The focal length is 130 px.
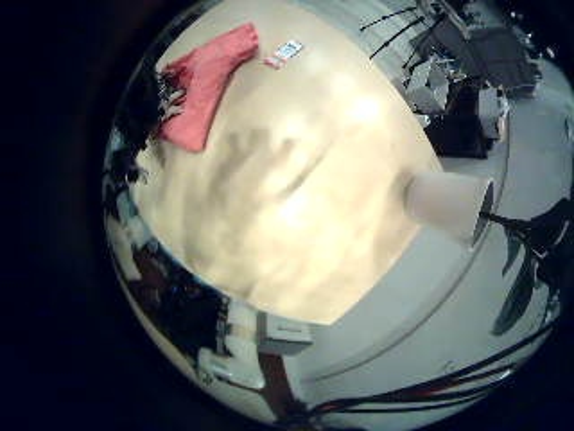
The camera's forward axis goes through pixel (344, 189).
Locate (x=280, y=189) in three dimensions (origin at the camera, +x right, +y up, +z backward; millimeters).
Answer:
(-129, 1, -258)

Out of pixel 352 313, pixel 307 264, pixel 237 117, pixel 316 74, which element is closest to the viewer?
pixel 237 117

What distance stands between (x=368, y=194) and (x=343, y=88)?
0.259m

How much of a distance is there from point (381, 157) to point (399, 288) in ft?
2.755

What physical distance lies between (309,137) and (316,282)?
380mm

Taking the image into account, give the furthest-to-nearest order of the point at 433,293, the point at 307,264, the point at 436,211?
the point at 433,293 > the point at 307,264 > the point at 436,211

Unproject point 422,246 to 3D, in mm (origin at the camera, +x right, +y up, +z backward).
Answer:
(509, -372, -760)

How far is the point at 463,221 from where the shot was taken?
0.689ft

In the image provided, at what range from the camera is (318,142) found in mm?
266

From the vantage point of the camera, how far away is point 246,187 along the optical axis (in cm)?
23.2

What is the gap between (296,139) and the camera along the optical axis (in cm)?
25.0

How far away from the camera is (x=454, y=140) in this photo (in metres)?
0.838

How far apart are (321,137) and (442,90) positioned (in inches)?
54.22

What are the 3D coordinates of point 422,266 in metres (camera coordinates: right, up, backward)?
(0.480, -0.472, -0.683)

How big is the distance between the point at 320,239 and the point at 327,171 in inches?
6.43

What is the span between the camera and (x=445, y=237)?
2.228 ft

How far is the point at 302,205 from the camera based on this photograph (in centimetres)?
28.0

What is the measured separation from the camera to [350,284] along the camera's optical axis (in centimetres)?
38.0

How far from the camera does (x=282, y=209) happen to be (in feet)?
0.874

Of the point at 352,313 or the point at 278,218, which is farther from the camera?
the point at 352,313

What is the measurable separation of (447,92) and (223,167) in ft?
5.287

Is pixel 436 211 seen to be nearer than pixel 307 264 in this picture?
Yes

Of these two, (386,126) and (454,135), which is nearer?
(386,126)
